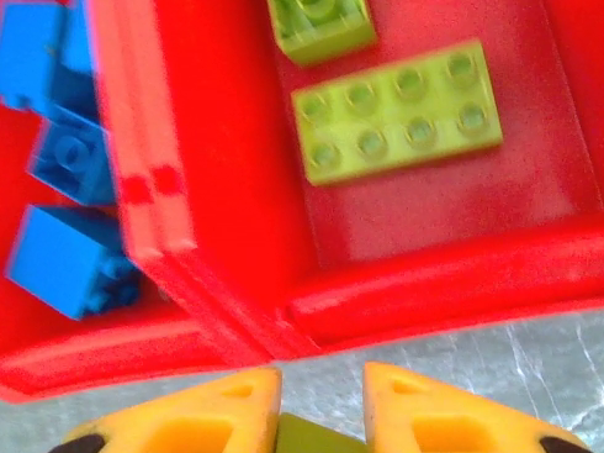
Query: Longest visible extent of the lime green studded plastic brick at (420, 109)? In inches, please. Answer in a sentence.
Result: In the real world, the longest dimension of the lime green studded plastic brick at (420, 109) is about 2.5 inches.
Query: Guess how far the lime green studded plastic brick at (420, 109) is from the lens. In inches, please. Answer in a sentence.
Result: The distance between the camera and the lime green studded plastic brick at (420, 109) comes out to 6.0 inches.
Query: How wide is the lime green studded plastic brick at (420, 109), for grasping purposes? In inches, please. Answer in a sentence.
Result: Side to side, the width of the lime green studded plastic brick at (420, 109) is about 1.3 inches.
